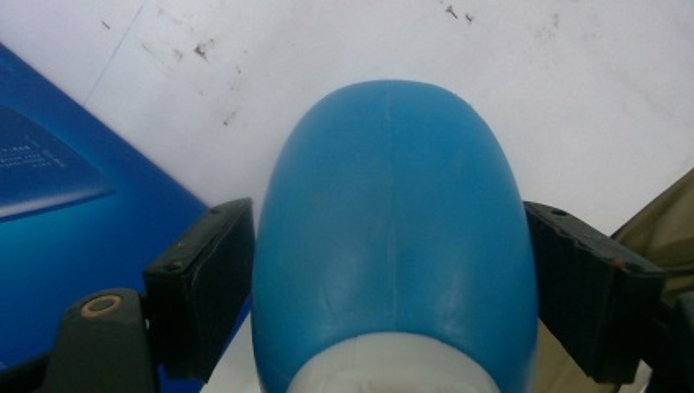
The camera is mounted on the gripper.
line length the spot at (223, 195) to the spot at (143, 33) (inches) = 4
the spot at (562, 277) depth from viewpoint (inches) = 3
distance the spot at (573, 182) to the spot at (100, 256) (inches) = 9
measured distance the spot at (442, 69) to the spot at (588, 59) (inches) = 3
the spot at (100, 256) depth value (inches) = 6
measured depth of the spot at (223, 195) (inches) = 9
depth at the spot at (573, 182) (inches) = 8
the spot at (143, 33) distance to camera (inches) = 8
